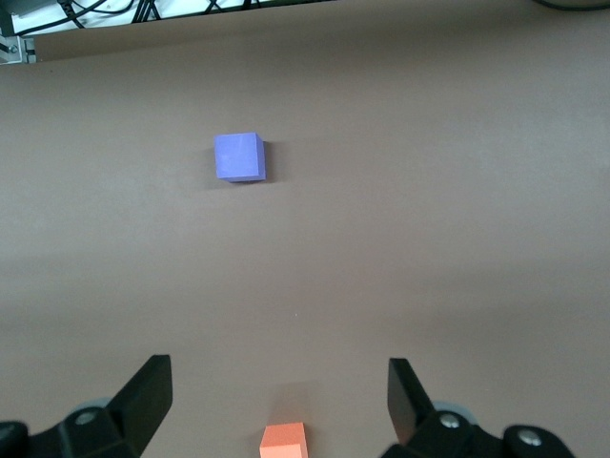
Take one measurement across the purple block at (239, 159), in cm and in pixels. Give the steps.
Actual size ≈ 6.6 cm
Opposite edges: (238, 134), (241, 181)
Size in the image = sqrt((241 - 238)^2 + (181 - 134)^2) = 47 px
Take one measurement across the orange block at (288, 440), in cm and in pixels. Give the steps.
Actual size ≈ 6.8 cm
Opposite edges: (261, 440), (306, 440)
Size in the image = 306 - 261 = 45 px
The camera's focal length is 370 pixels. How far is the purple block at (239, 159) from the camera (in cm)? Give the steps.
Distance from the camera = focal length * actual size / size in the image = 370 * 6.6 / 47 = 52.0 cm
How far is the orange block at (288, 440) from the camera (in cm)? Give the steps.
Distance from the camera = focal length * actual size / size in the image = 370 * 6.8 / 45 = 55.9 cm
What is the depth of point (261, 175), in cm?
53.6
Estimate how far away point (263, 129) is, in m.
0.571
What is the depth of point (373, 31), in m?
0.556
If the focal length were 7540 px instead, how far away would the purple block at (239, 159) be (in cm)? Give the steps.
Distance from the camera = focal length * actual size / size in the image = 7540 * 6.6 / 47 = 1058.8 cm
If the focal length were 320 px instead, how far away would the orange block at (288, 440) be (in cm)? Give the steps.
Distance from the camera = focal length * actual size / size in the image = 320 * 6.8 / 45 = 48.4 cm
